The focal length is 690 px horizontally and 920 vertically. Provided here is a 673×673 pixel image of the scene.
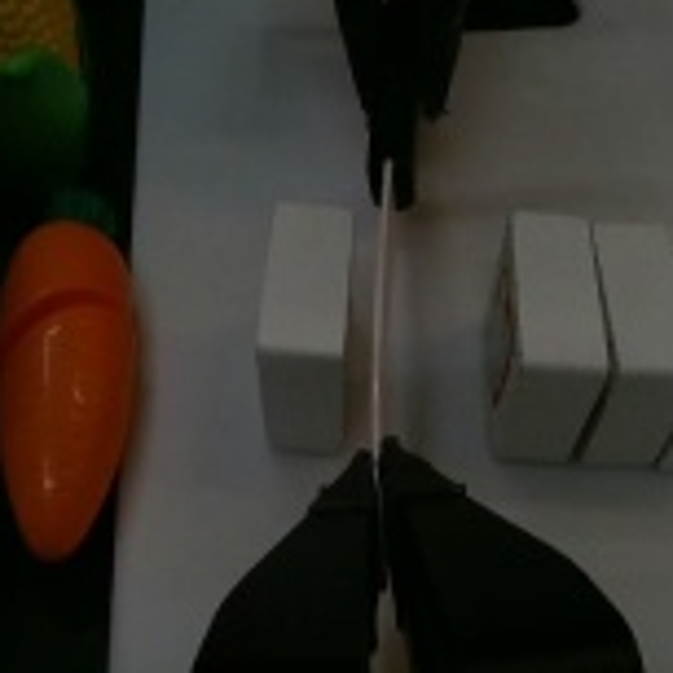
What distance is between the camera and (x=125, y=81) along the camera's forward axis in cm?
29.4

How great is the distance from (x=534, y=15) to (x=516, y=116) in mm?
54

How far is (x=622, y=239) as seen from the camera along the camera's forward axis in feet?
0.641

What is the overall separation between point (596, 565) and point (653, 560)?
0.017 meters

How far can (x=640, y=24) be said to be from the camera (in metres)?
0.311

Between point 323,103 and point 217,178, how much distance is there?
0.169 ft

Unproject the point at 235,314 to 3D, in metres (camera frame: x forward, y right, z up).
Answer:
(0.238, -0.034, 0.006)

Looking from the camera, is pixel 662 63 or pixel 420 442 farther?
pixel 662 63

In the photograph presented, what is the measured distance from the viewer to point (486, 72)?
0.294 m

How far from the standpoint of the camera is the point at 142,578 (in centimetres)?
19.6

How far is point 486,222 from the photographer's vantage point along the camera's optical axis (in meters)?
0.256

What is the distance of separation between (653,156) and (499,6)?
8.9cm

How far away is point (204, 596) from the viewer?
0.637 ft

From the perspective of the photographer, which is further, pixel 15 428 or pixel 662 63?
pixel 662 63

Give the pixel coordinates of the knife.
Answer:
[384,257]

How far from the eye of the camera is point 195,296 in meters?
0.241

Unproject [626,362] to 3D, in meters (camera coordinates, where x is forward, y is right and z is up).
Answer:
(0.176, 0.075, -0.005)
